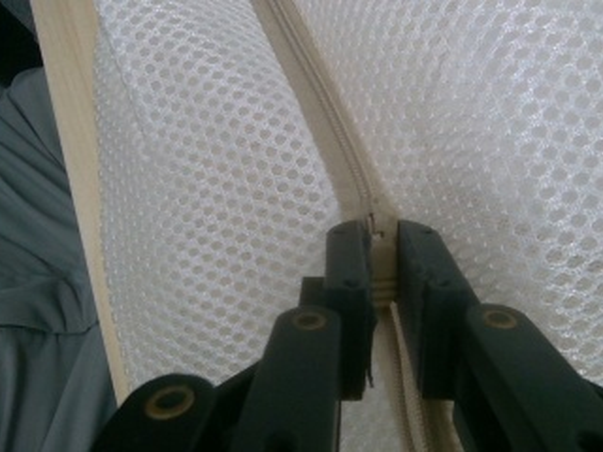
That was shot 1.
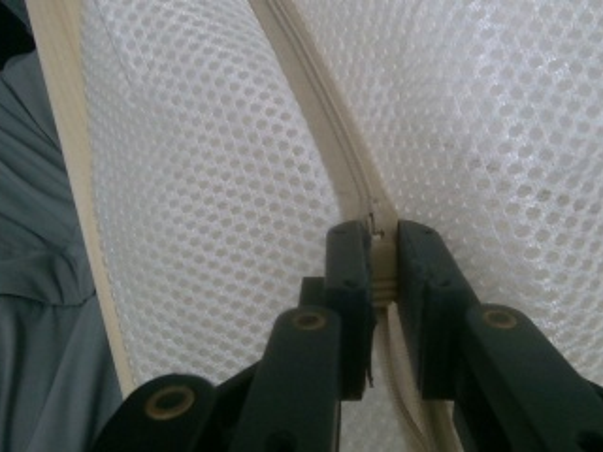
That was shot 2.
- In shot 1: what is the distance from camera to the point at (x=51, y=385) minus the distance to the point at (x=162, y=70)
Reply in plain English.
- The point at (x=51, y=385) is more remote from the camera than the point at (x=162, y=70) by 101 millimetres.
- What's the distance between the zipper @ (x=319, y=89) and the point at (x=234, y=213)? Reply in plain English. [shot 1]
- The real-world distance between the zipper @ (x=319, y=89) and the point at (x=234, y=213) is approximately 41 millimetres.
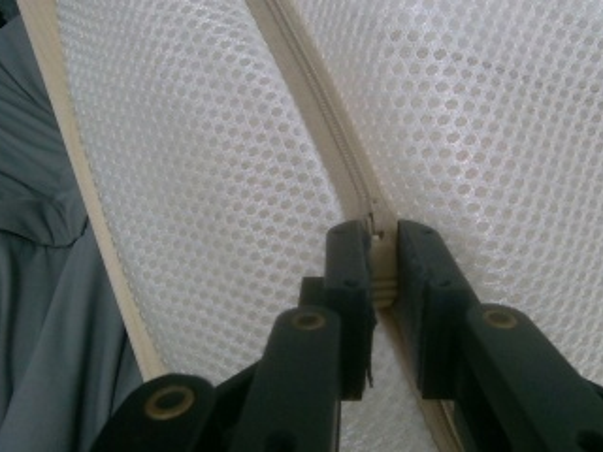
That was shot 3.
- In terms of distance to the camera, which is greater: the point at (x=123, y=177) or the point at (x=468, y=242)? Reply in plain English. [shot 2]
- Between the point at (x=123, y=177) and the point at (x=468, y=242), the more distant from the lens is the point at (x=123, y=177).
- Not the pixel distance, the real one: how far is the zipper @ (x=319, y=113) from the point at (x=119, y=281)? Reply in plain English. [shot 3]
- distance from the zipper @ (x=319, y=113) to the point at (x=119, y=281) is roughly 96 millimetres
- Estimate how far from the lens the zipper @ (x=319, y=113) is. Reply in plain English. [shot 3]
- The depth at the zipper @ (x=319, y=113) is 106 millimetres.
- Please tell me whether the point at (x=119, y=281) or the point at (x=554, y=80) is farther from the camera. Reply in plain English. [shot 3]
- Checking the point at (x=119, y=281) against the point at (x=554, y=80), the farther from the camera turns out to be the point at (x=119, y=281).
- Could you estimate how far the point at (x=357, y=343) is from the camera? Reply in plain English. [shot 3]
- The depth at the point at (x=357, y=343) is 76 millimetres.
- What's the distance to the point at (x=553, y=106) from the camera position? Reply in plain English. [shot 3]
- The camera sees the point at (x=553, y=106) at a depth of 106 millimetres.
